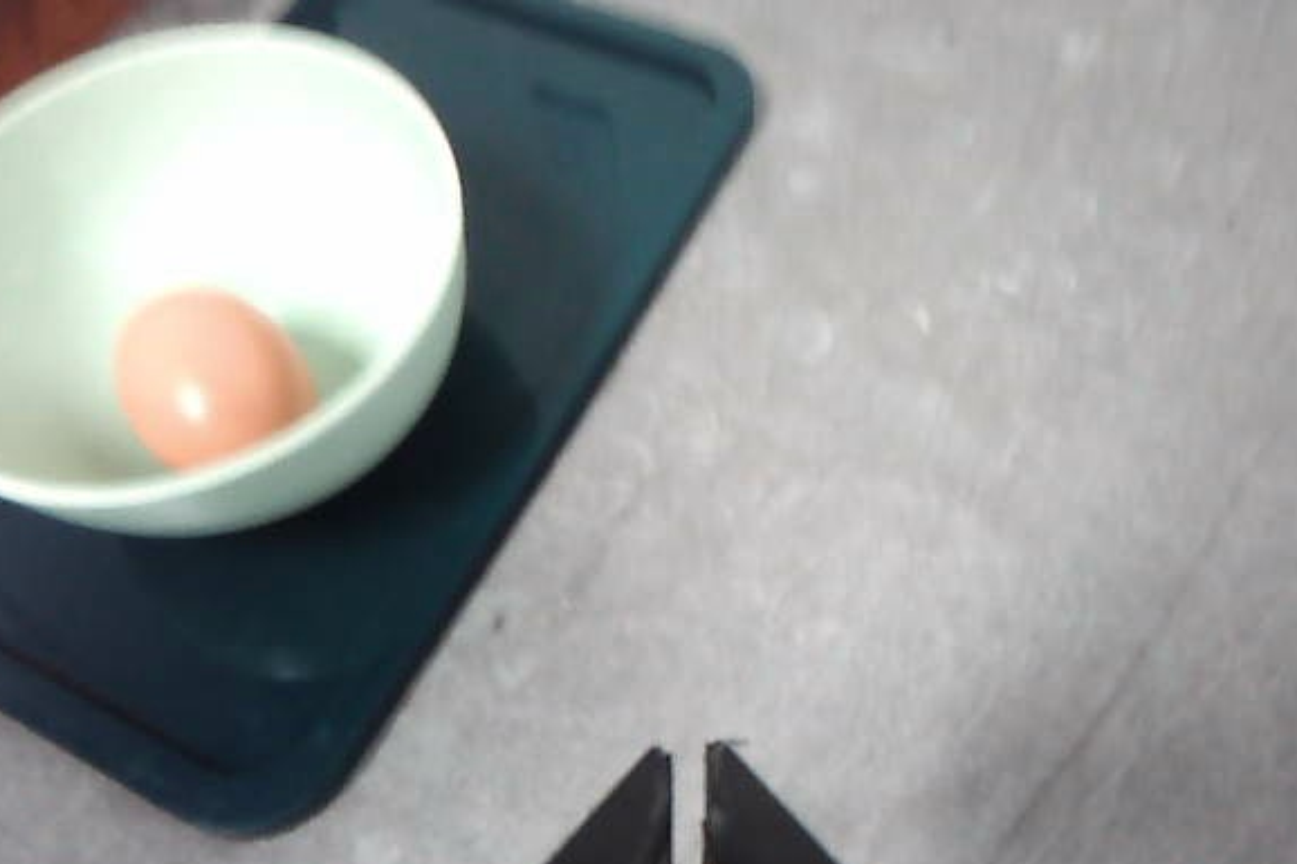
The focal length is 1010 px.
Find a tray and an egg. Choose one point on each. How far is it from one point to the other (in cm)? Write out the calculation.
Tray: at (602, 182), depth ≈ 30.7 cm
Egg: at (214, 373), depth ≈ 23.3 cm
Offset in the image plane ≈ 10.8 cm
Depth offset = 30.7 - 23.3 = 7.4 cm
Straight-line distance = √(offset in the image plane² + depth offset²) = √(10.8² + 7.4²) = 13.1 cm
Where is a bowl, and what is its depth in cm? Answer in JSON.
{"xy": [387, 250], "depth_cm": 26.8}
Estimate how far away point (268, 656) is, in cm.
25.0
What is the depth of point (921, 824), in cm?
23.0
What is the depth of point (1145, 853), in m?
0.23
